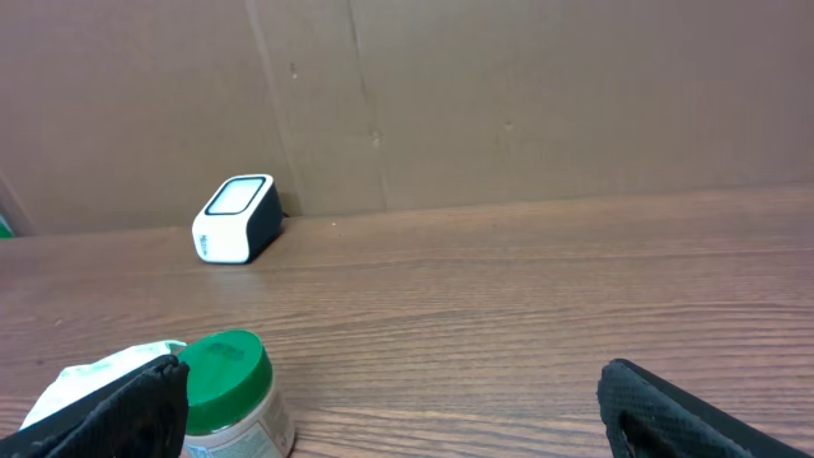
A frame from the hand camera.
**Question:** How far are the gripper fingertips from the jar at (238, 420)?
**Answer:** About 19.6 centimeters

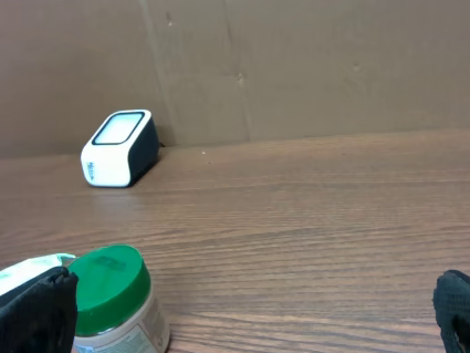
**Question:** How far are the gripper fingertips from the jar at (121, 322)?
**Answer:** About 19.5 centimeters

